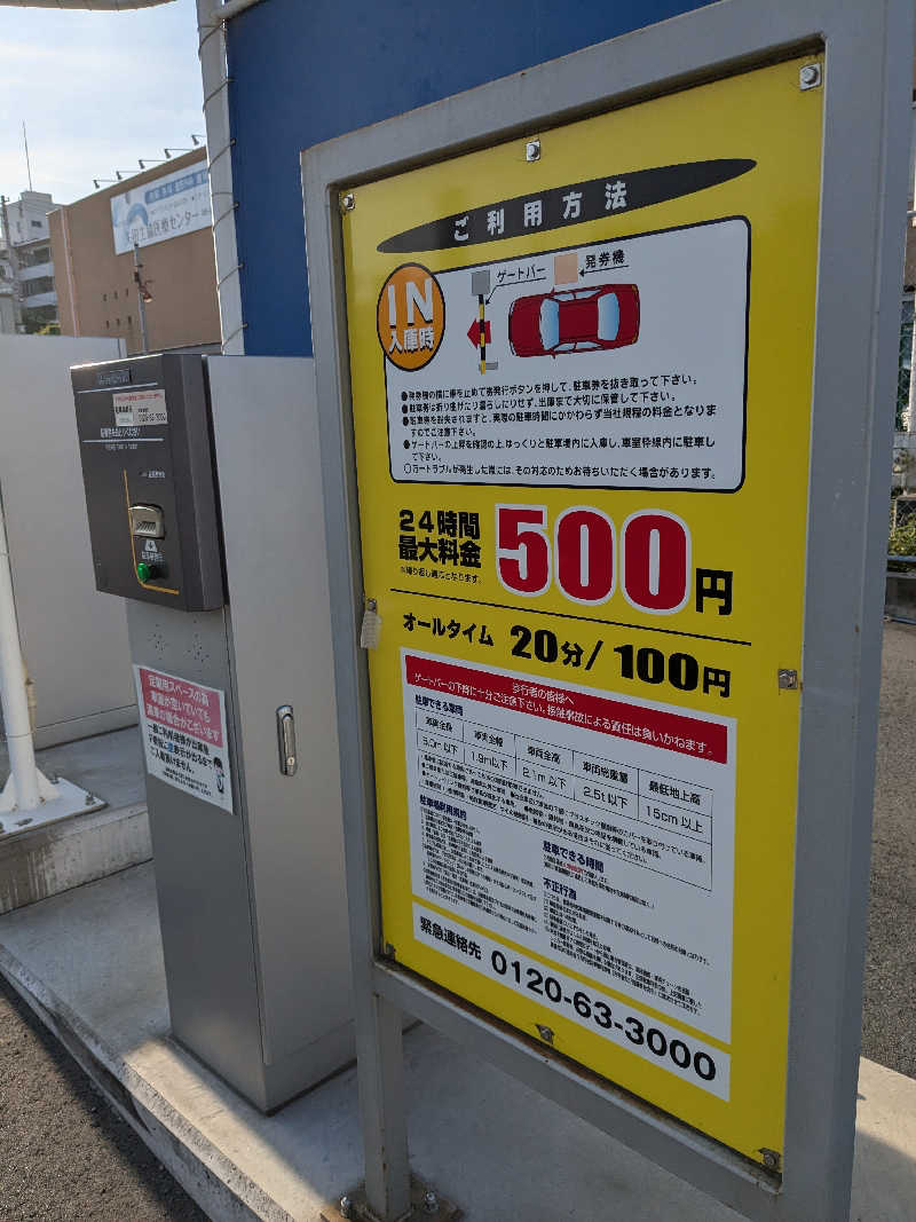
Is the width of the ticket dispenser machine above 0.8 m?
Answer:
no
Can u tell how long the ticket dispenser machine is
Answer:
around 1.34 m
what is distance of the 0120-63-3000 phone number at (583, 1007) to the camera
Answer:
around 1.77 m
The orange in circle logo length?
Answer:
around 0.14 m
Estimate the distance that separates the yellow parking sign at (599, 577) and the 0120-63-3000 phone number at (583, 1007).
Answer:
around 0.58 m
